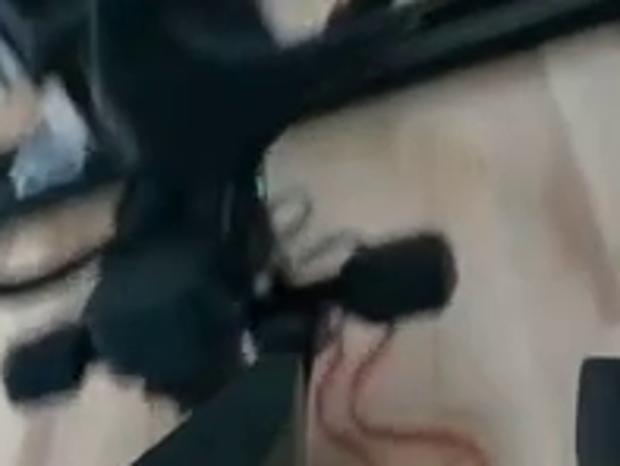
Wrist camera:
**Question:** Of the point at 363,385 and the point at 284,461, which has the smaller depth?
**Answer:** the point at 284,461

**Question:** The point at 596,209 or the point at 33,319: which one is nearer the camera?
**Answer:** the point at 596,209

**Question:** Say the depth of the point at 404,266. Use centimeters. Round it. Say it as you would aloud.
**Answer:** thirty-eight centimetres

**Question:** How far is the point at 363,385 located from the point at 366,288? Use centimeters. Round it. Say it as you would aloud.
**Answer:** ten centimetres

